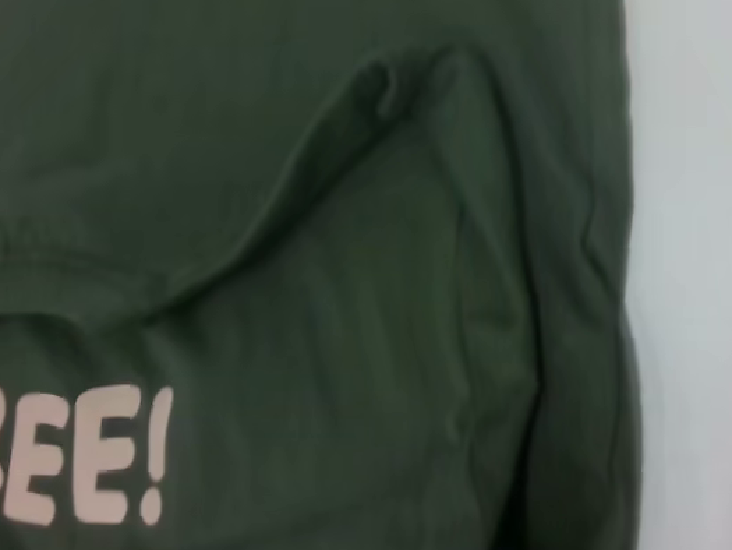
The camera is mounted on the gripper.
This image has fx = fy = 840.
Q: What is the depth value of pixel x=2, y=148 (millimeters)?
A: 424 millimeters
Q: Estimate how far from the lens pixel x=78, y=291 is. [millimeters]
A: 372 millimeters
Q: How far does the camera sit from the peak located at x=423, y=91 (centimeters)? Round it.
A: 30 centimeters
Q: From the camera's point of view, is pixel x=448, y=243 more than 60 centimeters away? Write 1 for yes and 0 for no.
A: 0
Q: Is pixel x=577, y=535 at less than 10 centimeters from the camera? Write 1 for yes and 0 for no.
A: 0
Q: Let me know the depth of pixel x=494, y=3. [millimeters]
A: 298 millimeters
